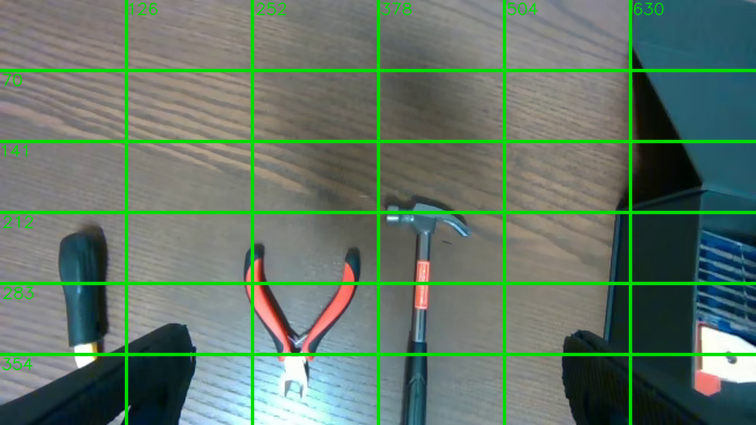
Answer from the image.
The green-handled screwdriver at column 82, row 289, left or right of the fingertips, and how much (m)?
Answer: 0.204 m left
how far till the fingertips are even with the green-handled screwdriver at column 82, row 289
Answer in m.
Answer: 0.139 m
